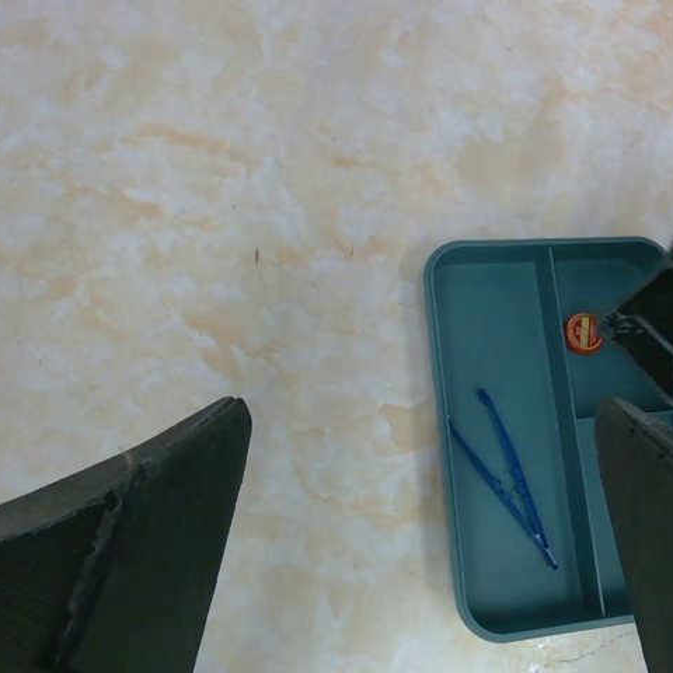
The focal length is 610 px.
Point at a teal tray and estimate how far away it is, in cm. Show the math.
Position in the image: (506, 286)
Edge pixels: (554, 240), (591, 628)
Span in pixels = √((591 − 554)² + (628 − 240)²) = 390 px
Real span ≈ 21.9 cm
Depth = focal length × real span ÷ span in pixels = 610 × 21.9 ÷ 390 = 34.3 cm
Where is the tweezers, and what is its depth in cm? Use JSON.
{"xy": [526, 519], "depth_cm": 34.3}
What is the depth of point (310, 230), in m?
0.365
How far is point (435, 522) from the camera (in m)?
0.337
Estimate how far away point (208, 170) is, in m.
0.363
